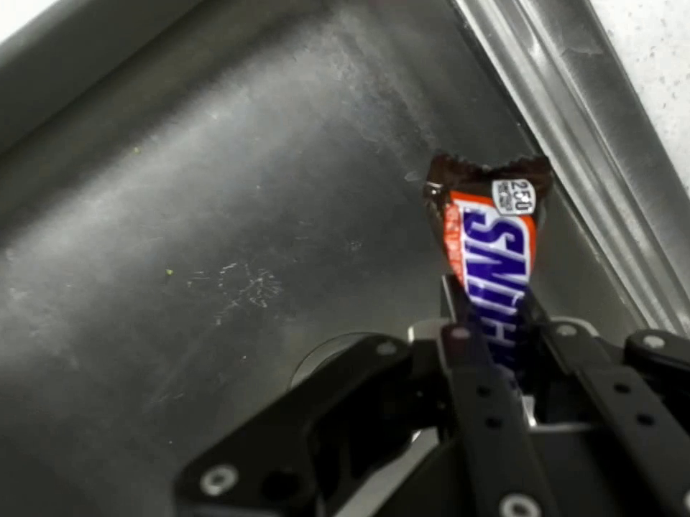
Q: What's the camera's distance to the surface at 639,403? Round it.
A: It's roughly 9 centimeters from the lens.
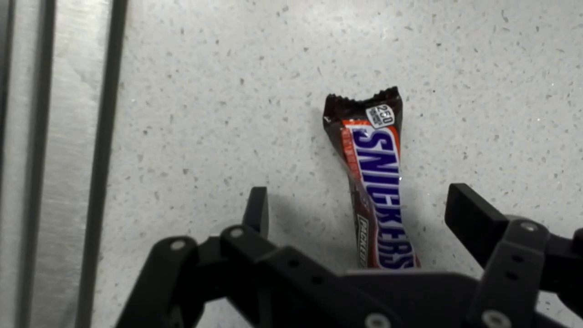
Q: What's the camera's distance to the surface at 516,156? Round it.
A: It's roughly 19 centimeters from the lens.
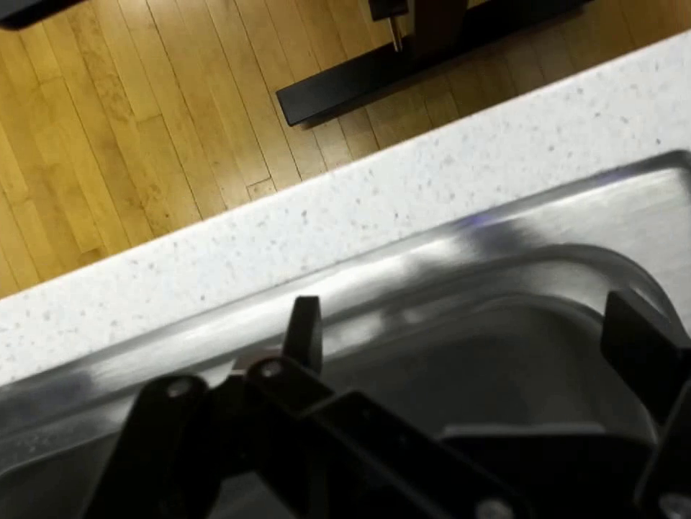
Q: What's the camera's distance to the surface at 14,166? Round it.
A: It's roughly 121 centimeters from the lens.
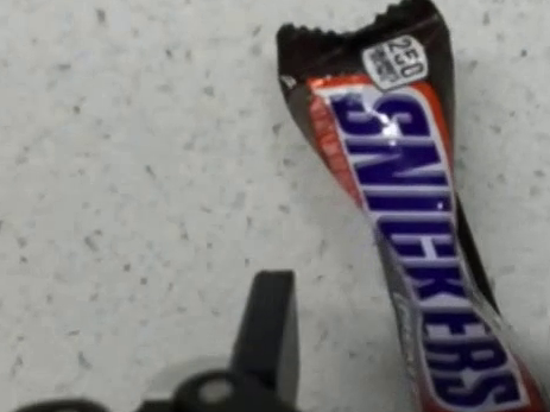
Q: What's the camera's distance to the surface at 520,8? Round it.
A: It's roughly 20 centimeters from the lens.
